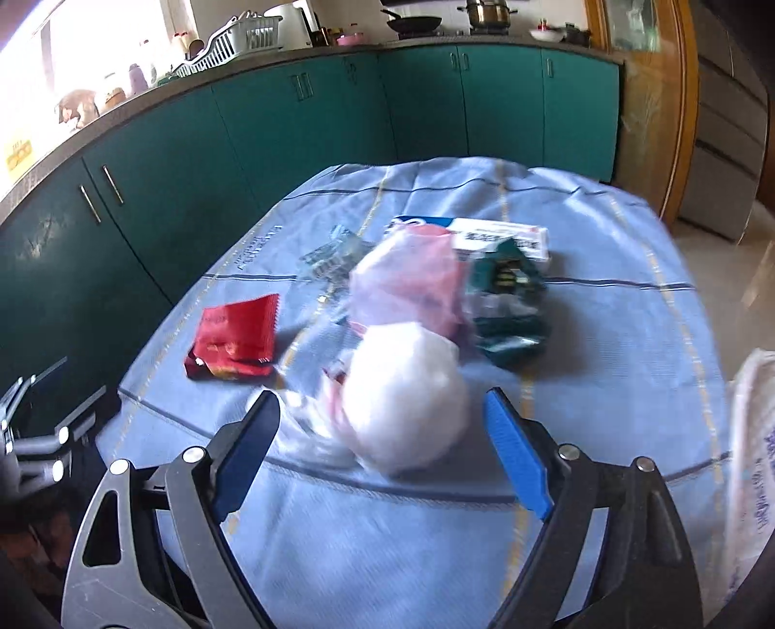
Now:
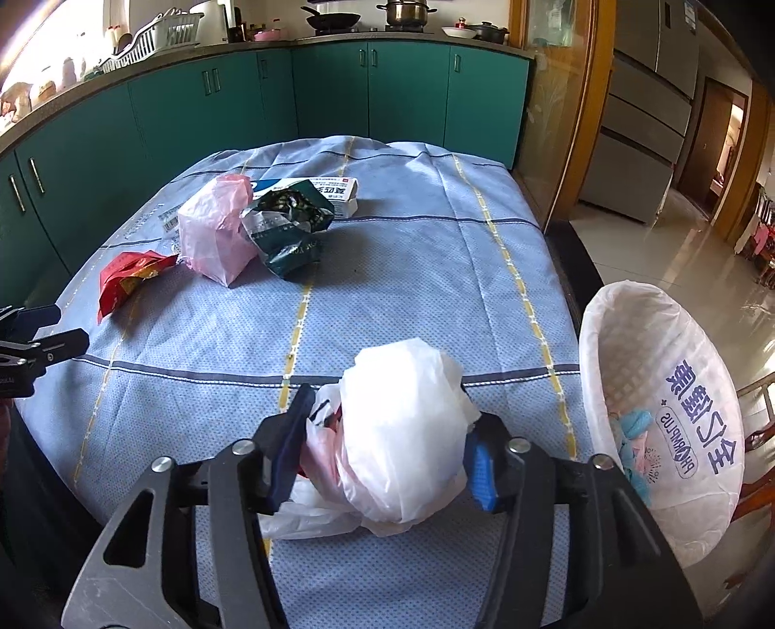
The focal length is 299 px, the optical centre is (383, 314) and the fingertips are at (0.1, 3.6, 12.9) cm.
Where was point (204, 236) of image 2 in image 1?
[396, 307]
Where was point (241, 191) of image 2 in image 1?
[444, 251]
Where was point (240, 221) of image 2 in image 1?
[455, 297]
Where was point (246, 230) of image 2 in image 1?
[466, 311]
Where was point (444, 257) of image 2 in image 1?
[640, 337]
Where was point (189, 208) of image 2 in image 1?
[370, 266]
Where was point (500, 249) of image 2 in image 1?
[678, 324]
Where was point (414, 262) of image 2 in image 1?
[619, 345]
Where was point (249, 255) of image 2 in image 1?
[450, 332]
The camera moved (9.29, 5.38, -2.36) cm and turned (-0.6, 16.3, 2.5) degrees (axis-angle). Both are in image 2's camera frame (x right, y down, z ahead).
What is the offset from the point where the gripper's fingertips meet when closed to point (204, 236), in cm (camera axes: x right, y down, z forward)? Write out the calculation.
In image 1: (396, 307)
Lens distortion: too large to triangulate
Depth ≈ 18.7 cm
Right of the camera ≈ -13.2 cm
Down from the camera ≈ -5.7 cm
Offset = (right, down, depth) − fingertips = (-13.2, -5.7, 18.7) − (0.1, 3.6, 12.9) = (-13.3, -9.3, 5.8) cm
Between the fingers? no
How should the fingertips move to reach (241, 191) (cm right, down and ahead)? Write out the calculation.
In image 1: (444, 251)
Lens distortion: too large to triangulate
Depth ≈ 18.7 cm
Right of the camera ≈ -10.4 cm
Down from the camera ≈ -9.0 cm
Offset = (right, down, depth) − fingertips = (-10.4, -9.0, 18.7) − (0.1, 3.6, 12.9) = (-10.5, -12.6, 5.8) cm
Between the fingers? no
